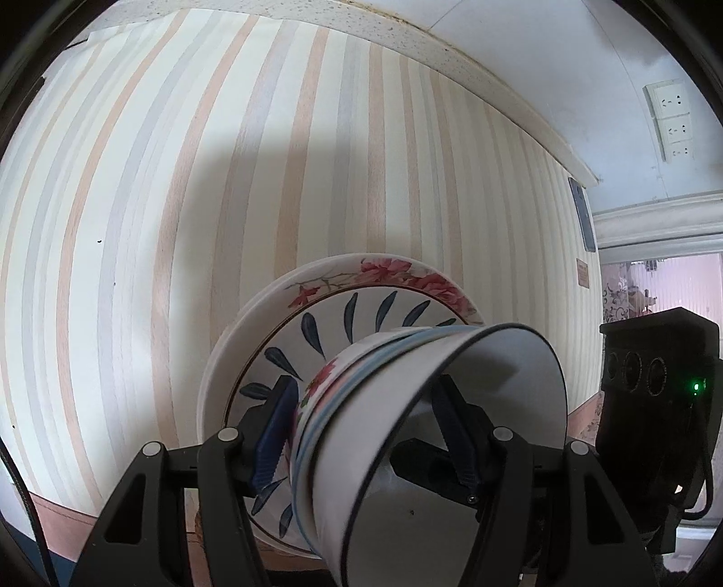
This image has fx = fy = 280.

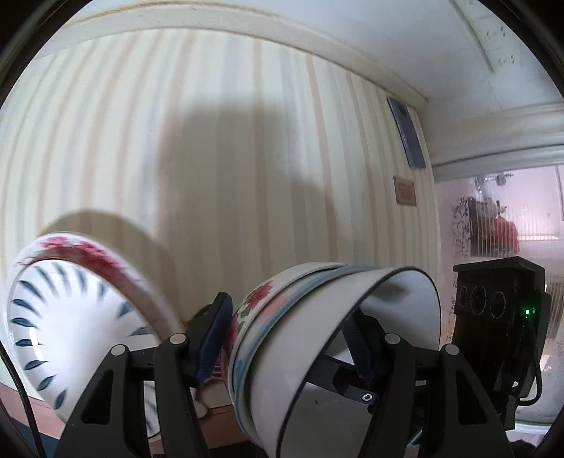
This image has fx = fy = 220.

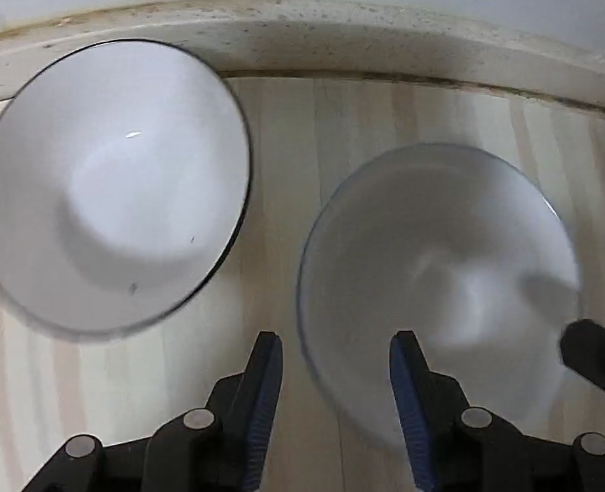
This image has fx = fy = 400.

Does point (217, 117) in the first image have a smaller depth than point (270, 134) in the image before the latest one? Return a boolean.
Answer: True
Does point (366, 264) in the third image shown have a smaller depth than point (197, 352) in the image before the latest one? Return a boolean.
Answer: False
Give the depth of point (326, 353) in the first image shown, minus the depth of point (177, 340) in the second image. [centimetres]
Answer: 7.8
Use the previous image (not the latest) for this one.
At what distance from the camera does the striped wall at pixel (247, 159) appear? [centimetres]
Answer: 21.5
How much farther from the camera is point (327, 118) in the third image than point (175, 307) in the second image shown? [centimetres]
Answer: 3.8
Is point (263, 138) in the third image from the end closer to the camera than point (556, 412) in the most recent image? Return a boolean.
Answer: True
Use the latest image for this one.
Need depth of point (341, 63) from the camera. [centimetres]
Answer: 22.0
